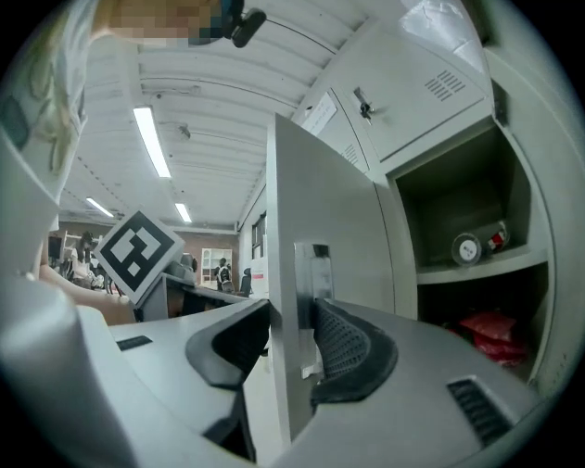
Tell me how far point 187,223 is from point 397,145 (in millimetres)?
5373

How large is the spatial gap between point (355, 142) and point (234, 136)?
1.950 metres

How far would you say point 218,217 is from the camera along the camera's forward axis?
169.47 inches

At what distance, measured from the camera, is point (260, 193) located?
277.8cm

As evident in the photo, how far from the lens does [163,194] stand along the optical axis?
2498 mm

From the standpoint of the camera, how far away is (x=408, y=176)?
0.773 ft

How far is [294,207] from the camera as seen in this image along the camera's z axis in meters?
0.111

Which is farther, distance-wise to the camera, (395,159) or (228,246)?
(228,246)

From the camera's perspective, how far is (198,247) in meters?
4.114

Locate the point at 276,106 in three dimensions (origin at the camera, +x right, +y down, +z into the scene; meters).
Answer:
(-0.177, -1.475, 1.260)

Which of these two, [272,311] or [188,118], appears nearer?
[272,311]

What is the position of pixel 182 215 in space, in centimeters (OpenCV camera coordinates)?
(-288.7, -46.9, 307.9)

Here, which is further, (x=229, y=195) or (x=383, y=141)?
(x=229, y=195)

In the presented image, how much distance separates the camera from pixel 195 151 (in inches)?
66.26

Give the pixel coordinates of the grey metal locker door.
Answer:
(340, 219)

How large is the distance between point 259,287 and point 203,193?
2527 millimetres

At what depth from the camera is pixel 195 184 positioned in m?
2.488

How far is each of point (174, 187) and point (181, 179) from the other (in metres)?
0.415
